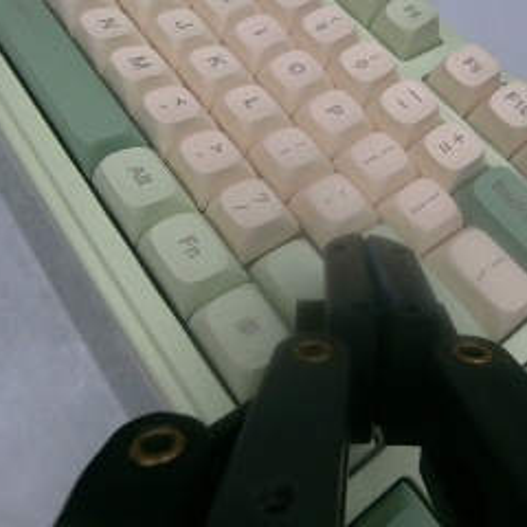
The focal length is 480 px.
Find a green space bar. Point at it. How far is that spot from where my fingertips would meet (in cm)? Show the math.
Where the fingertips would meet: at (361, 291), depth ≈ 11.2 cm
Green space bar: at (86, 117), depth ≈ 12.2 cm
Forward = object depth - fingertip depth = 12.2 - 11.2 = 1.0 cm
Right of the fingertips ≈ -7.0 cm
Down from the fingertips ≈ -4.4 cm
Total distance = √(forward² + right² + down²) = √(1.0² + (-7.0)² + (-4.4)²) = 8.3 cm
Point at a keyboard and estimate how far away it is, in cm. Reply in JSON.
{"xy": [229, 130], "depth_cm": 13.1}
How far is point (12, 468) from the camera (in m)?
0.105
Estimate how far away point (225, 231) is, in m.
0.115
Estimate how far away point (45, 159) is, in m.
0.122
